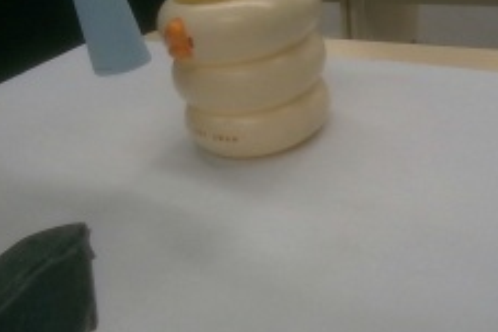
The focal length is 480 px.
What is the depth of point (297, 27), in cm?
27.6
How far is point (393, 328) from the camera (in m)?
0.20
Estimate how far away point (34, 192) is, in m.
0.33
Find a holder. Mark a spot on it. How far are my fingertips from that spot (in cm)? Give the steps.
Where the fingertips would meet: pixel (297, 247), depth ~ 11.2 cm
Holder: pixel (253, 64), depth ~ 27.8 cm
Ahead = object depth - fingertip depth = 27.8 - 11.2 = 16.6 cm
Right of the fingertips ~ -1.3 cm
Down from the fingertips ~ -9.4 cm
Total distance = sqrt(ahead**2 + right**2 + down**2) = sqrt(16.6**2 + (-1.3)**2 + (-9.4)**2) = 19.1 cm
